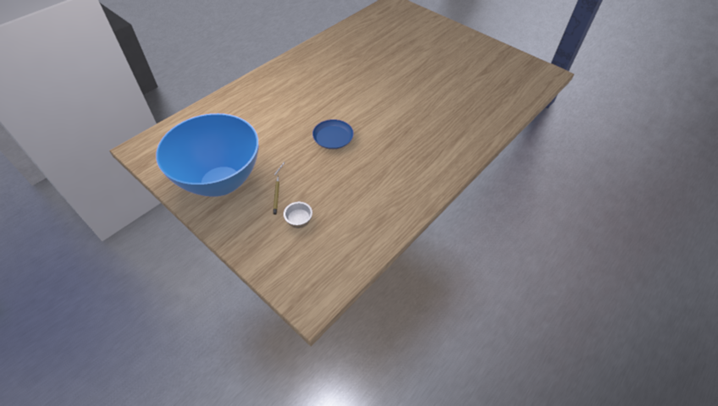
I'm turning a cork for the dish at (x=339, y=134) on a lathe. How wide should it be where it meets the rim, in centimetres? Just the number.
12.2
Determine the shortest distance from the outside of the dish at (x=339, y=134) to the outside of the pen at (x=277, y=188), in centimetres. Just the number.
15.5
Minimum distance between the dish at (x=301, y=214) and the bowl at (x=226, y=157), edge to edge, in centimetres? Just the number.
12.7
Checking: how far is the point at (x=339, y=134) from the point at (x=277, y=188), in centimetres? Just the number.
27.2
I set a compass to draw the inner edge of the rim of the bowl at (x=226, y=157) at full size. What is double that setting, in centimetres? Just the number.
24.5
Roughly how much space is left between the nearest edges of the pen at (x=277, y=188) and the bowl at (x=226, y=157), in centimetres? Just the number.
7.5
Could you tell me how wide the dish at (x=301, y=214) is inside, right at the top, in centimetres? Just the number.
6.5
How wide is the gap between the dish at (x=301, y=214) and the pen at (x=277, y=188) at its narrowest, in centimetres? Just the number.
2.7
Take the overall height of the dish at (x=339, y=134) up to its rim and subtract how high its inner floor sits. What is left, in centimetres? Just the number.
1.7
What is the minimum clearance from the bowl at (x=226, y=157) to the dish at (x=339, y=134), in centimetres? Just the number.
19.0
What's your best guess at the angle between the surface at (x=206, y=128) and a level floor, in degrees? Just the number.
70
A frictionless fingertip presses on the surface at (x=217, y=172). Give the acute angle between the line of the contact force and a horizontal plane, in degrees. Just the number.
89
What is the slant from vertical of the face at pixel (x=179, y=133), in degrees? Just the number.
12
